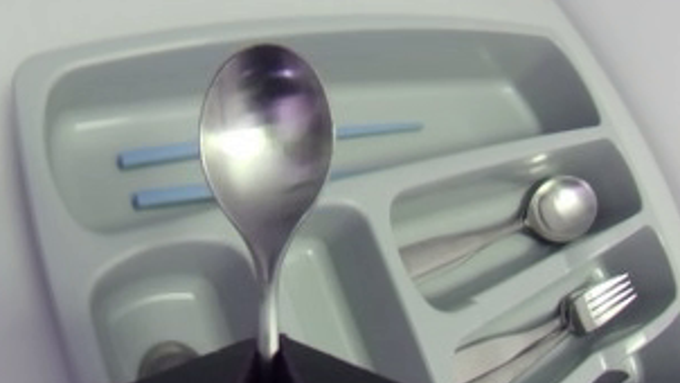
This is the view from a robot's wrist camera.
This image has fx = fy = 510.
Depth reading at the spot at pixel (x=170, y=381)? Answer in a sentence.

It's 6.7cm away.

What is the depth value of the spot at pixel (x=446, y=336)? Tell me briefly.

Around 19.3cm.

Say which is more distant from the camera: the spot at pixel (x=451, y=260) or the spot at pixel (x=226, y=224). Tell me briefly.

The spot at pixel (x=451, y=260), by depth.

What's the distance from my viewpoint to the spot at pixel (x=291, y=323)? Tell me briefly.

Roughly 20.0cm.

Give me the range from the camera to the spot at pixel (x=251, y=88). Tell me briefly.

10.0cm.

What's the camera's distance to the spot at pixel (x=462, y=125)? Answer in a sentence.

That's 33.3cm.

